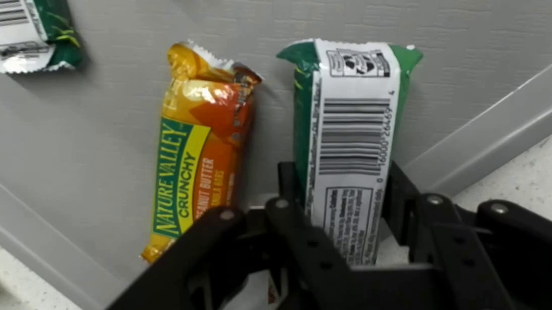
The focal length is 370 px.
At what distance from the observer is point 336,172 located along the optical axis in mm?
143

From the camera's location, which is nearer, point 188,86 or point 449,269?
point 449,269

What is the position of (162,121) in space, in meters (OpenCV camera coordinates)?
(-0.053, -0.016, 0.170)

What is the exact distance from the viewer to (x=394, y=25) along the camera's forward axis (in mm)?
168

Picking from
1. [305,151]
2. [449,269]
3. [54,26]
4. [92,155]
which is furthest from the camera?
[92,155]

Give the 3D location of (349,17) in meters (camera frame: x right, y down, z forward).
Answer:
(0.034, -0.063, 0.168)

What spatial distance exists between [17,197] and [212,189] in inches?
5.15

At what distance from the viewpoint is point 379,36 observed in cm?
17.1

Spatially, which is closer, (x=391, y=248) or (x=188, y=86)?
(x=188, y=86)

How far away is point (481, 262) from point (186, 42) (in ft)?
0.466

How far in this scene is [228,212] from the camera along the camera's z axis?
12.3 centimetres

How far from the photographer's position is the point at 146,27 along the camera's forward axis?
0.176 m

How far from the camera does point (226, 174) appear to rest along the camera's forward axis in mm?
176

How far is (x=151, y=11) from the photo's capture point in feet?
0.566

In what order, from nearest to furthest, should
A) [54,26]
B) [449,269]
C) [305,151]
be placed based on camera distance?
[449,269], [305,151], [54,26]

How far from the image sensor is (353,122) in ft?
0.440

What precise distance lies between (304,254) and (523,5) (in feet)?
0.501

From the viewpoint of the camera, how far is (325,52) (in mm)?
134

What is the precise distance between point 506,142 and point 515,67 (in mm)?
35

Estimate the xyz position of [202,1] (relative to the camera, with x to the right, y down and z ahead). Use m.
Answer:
(-0.034, -0.072, 0.169)

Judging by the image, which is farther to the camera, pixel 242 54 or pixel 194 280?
pixel 242 54

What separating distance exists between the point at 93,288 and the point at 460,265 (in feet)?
0.725

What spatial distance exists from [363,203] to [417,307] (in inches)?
2.64
